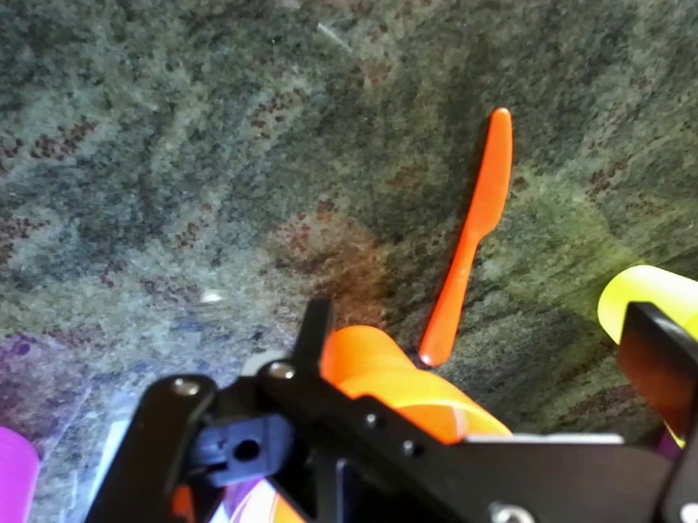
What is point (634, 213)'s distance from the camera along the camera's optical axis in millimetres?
357

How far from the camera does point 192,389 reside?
0.11 meters

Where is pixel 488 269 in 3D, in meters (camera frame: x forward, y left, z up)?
(0.351, -0.093, -0.006)

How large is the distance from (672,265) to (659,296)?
70 mm

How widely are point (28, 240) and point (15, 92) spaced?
75mm

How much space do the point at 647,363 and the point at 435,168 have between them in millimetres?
197

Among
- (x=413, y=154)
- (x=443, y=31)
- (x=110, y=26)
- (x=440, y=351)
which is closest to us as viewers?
(x=110, y=26)

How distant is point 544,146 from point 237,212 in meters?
0.19

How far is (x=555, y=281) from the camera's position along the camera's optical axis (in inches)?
14.38

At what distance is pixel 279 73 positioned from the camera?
0.921ft

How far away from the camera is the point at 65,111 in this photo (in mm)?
269

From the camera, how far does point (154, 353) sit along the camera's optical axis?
328mm

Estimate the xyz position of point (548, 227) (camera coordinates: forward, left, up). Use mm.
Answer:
(348, -133, 22)

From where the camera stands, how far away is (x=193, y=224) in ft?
0.99

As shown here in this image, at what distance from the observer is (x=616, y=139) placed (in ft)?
1.09

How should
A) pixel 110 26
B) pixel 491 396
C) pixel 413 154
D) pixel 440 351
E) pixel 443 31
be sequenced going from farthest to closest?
pixel 491 396 → pixel 440 351 → pixel 413 154 → pixel 443 31 → pixel 110 26

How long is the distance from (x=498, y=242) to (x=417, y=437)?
0.28m

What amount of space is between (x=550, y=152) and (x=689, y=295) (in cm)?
12.0

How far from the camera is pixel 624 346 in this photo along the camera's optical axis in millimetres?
154

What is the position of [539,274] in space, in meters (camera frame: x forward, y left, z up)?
(0.361, -0.131, -0.009)

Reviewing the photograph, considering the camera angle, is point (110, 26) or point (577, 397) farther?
point (577, 397)

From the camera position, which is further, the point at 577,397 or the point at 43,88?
the point at 577,397

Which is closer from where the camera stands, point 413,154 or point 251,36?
point 251,36
